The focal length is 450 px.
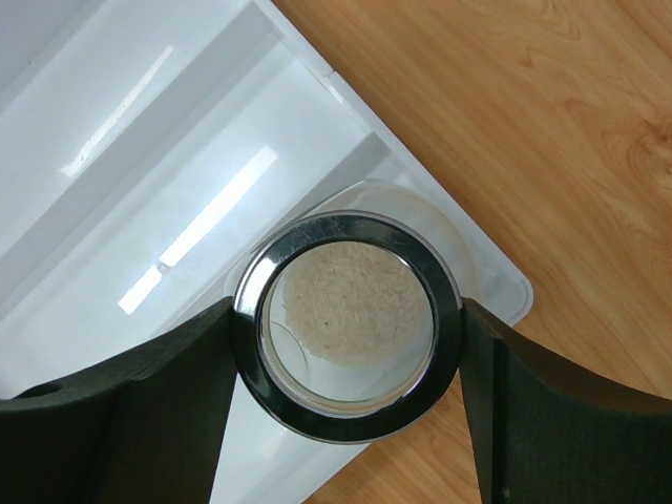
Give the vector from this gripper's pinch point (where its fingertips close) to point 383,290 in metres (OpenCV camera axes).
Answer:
(0.010, -0.007, -0.015)

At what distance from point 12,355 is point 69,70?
0.16m

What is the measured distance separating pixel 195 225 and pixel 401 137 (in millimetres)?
119

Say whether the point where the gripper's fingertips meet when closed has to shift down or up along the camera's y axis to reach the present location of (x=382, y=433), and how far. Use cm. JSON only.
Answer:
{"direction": "down", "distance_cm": 3.3}

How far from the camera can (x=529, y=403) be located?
0.262 ft

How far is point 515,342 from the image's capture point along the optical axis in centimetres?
10.1

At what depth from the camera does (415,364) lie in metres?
0.13

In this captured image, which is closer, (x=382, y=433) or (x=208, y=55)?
(x=382, y=433)

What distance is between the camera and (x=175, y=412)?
97 mm

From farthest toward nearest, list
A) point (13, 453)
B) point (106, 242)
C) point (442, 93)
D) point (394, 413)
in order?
point (106, 242), point (442, 93), point (394, 413), point (13, 453)

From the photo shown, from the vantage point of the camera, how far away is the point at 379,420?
0.13 metres

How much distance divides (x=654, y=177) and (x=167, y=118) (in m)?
0.26

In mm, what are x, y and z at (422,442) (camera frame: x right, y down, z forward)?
(48, 104, 244)

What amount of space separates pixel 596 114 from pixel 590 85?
15mm

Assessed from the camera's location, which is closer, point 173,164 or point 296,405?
point 296,405

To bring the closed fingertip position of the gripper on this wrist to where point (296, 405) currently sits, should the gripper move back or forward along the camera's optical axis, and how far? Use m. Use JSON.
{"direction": "back", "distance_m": 0.019}

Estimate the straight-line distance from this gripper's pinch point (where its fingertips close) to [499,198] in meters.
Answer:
0.12

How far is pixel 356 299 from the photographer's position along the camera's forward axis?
0.14m

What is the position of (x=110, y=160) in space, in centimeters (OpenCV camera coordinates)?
(-12.1, -5.0, 25.1)

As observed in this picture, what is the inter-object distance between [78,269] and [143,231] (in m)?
0.04

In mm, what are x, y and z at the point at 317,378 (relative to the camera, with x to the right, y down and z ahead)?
(-5, 38, 136)

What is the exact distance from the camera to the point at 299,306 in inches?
5.34

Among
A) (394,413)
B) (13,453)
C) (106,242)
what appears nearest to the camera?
(13,453)

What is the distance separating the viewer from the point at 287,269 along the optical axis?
0.13m

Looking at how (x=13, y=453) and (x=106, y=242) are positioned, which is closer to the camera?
(x=13, y=453)

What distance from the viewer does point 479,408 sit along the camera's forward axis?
115mm

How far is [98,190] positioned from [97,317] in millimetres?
70
